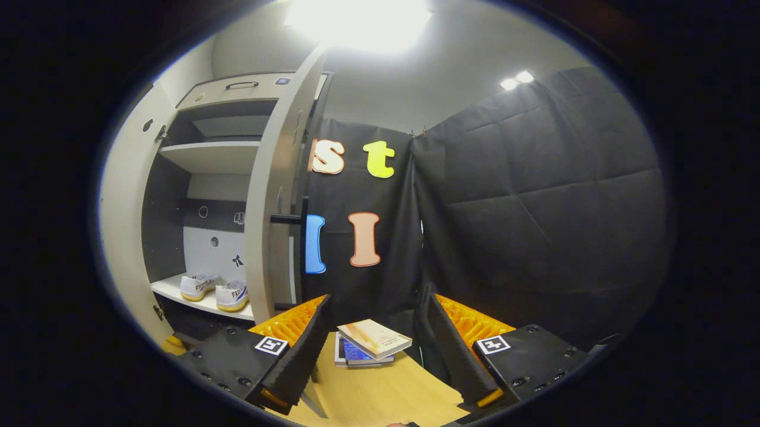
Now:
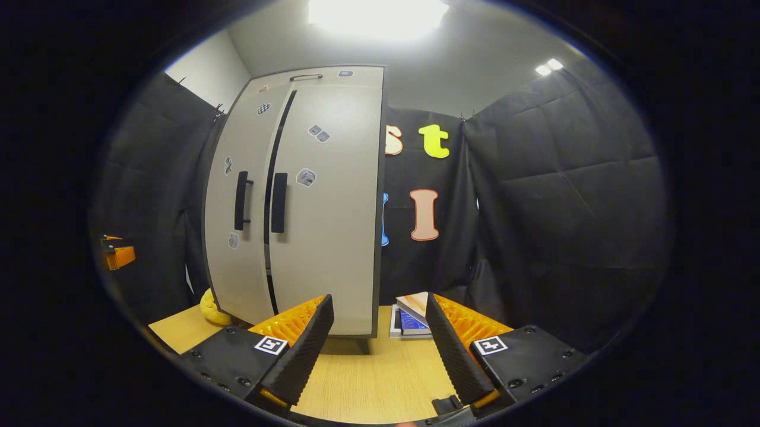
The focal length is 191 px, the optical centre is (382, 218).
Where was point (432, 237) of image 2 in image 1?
[373, 263]
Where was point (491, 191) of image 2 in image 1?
[436, 215]
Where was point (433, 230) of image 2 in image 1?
[374, 255]
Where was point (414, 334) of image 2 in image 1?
[360, 364]
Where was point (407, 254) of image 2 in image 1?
[346, 281]
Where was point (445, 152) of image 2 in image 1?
[390, 171]
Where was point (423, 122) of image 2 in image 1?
[369, 138]
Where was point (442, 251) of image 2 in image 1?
[384, 277]
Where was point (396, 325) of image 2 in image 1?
[340, 354]
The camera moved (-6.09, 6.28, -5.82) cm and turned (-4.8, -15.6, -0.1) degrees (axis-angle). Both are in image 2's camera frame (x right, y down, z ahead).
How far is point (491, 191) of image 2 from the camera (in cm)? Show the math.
In image 1: (436, 215)
Lens distortion: too large to triangulate
Depth by eye: about 84.0 cm
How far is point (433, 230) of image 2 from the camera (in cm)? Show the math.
In image 1: (374, 255)
Lens distortion: small
Without the rotation = (374, 255) rotated by (4.8, 15.6, 0.1) degrees = (427, 239)
Disparity in y = 239 - 230 = 9 px, too small to triangulate
Depth by eye: about 103.9 cm
